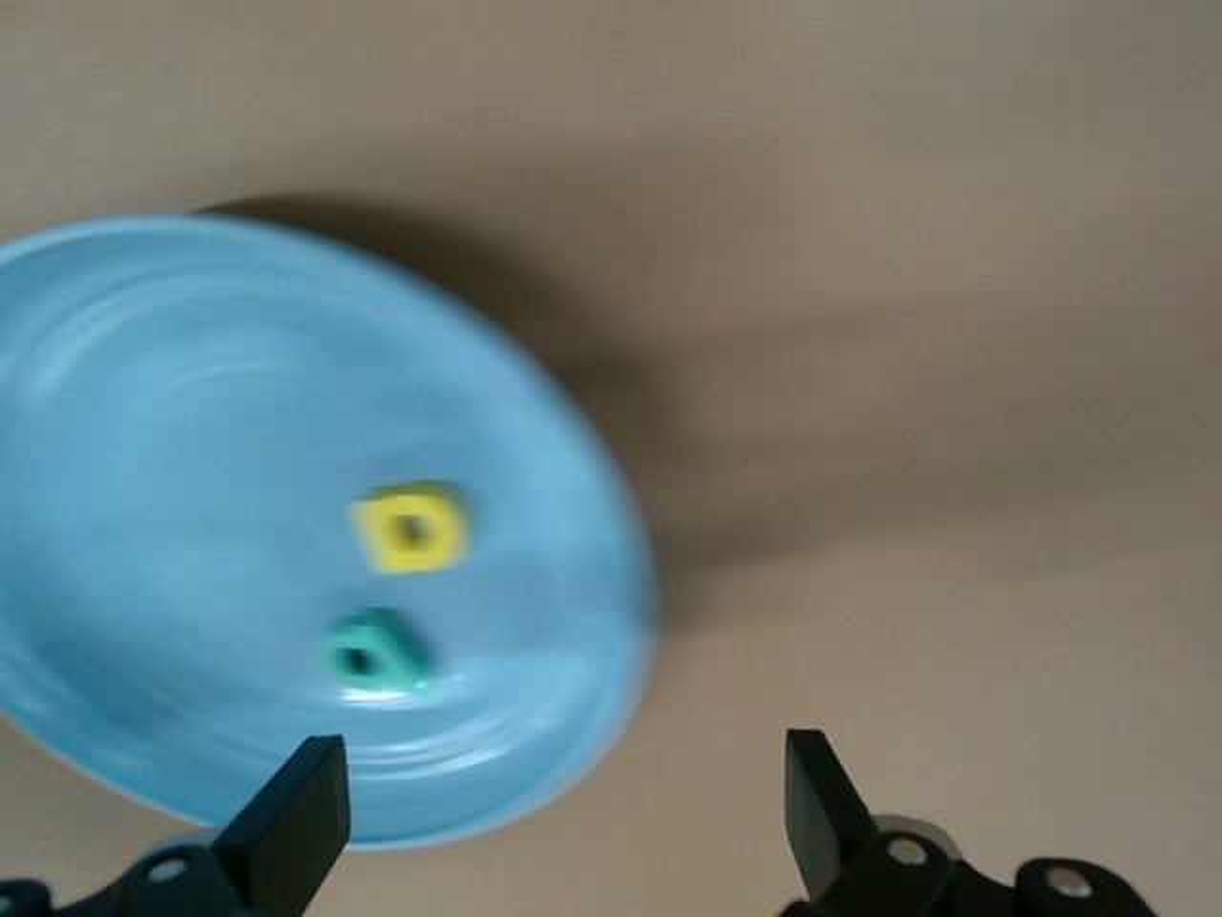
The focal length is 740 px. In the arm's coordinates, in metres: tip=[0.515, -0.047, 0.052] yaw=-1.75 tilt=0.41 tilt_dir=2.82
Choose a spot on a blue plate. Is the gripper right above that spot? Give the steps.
Blue plate: at (231, 392)
Spot straight below the gripper: (587, 620)
Offset right in the image ≈ -0.090 m
Offset up in the image ≈ 0.062 m
Image right, in the arm's axes = (cos(yaw), sin(yaw)) = (cos(-1.75), sin(-1.75)) = (-0.178, -0.984)
Image up, in the arm's axes = (-sin(yaw), cos(yaw)) = (0.984, -0.178)
Move = offset right × image right + offset up × image up = -0.090 × (-0.178, -0.984) + 0.062 × (0.984, -0.178) = (0.077, 0.078) m
Target = tip + move = (0.515, -0.047) + (0.077, 0.078) = (0.592, 0.031) m
Distance to move = √(0.077² + 0.078²) = 0.110 m
Lined up (within 0.02 m)? 0.110 ≥ 0.02, so no
